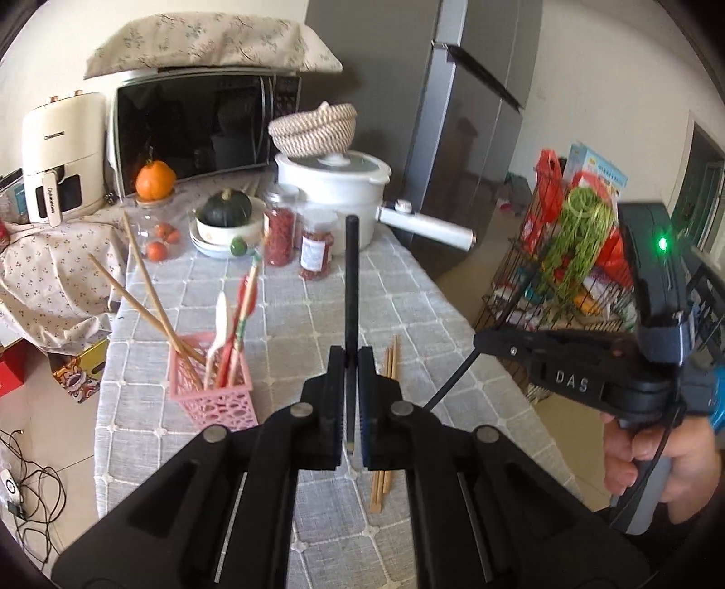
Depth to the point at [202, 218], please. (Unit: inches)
18.4 inches

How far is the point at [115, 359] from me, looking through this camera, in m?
0.282 metres

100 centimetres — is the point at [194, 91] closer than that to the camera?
yes

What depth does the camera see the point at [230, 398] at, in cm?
21.8 centimetres

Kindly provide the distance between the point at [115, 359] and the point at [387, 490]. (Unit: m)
0.391 metres

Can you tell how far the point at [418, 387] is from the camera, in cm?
35.2 centimetres

